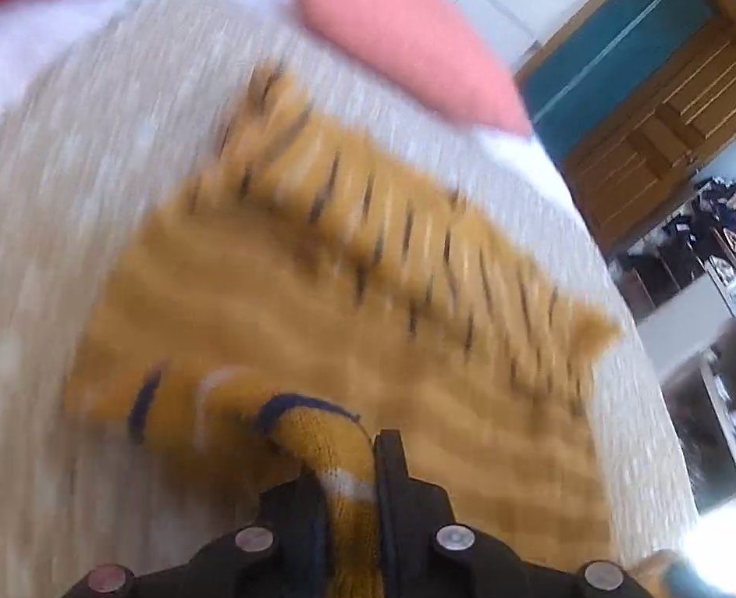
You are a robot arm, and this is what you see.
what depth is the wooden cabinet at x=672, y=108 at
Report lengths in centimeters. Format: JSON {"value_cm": 231.3}
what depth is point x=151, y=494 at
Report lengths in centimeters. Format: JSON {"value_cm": 14.7}
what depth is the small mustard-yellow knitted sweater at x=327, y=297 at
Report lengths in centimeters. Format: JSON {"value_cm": 27.4}
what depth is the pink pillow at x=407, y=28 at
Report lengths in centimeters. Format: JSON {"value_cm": 53.2}
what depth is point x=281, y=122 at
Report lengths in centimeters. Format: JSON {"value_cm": 28.2}
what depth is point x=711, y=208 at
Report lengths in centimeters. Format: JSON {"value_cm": 190.4}
